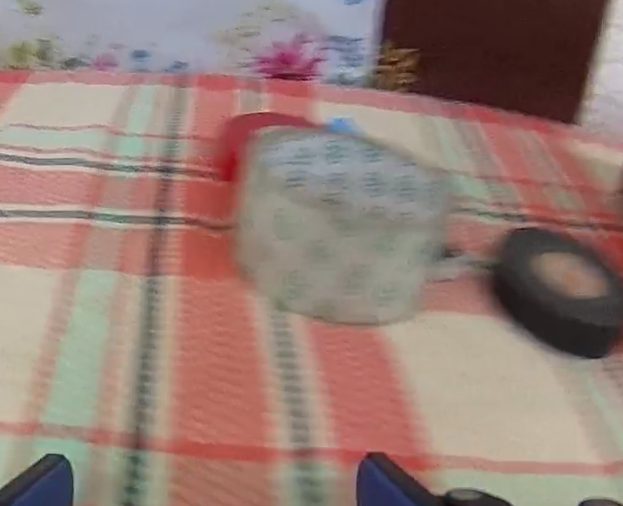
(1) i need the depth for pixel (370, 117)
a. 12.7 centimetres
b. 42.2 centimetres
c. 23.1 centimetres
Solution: b. 42.2 centimetres
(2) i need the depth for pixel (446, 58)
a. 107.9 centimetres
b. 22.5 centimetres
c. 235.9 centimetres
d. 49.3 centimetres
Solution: d. 49.3 centimetres
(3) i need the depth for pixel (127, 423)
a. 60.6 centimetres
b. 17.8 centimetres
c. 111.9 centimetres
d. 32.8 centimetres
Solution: b. 17.8 centimetres
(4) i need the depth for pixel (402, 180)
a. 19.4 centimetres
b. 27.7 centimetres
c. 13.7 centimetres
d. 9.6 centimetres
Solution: b. 27.7 centimetres
